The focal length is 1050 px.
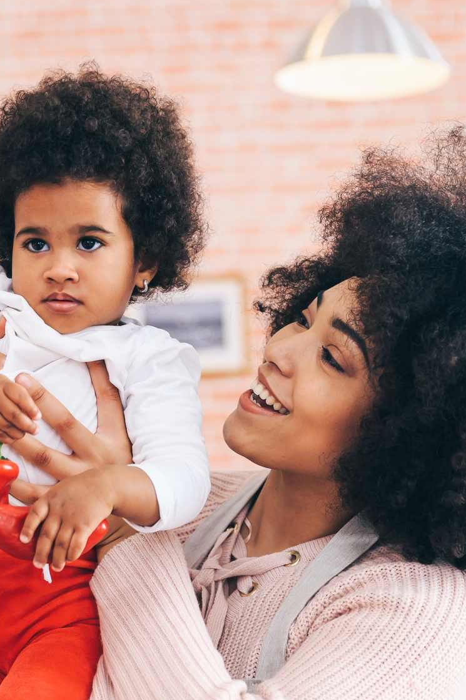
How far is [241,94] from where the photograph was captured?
4548 mm

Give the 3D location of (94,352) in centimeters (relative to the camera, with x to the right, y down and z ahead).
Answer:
(-18, 0, 134)

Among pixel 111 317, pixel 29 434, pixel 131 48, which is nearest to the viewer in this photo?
pixel 29 434

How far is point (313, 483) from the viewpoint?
1.37 m

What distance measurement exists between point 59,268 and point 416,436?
1.62ft

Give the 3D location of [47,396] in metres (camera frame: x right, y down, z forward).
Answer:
(-0.23, 0.06, 1.27)

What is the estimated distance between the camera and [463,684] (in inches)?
45.1

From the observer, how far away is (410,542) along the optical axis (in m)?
1.29

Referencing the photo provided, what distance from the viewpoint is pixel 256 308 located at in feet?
5.55

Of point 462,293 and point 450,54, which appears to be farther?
point 450,54

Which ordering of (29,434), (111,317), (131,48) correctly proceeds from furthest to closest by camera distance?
(131,48)
(111,317)
(29,434)

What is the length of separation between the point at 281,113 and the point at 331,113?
211 mm

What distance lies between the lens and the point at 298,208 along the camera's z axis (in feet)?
14.8

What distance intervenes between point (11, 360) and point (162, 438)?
0.22 meters

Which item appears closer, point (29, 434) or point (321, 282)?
point (29, 434)

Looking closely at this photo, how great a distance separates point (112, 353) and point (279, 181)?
3275 mm

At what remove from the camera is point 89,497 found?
1.13 metres

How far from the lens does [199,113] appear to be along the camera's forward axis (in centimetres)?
453

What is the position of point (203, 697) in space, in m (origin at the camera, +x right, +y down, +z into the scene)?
(-0.03, 0.36, 1.06)

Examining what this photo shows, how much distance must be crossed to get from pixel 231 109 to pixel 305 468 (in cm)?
341

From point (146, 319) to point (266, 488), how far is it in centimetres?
303

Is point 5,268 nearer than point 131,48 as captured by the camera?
Yes

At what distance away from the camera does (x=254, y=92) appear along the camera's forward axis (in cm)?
455
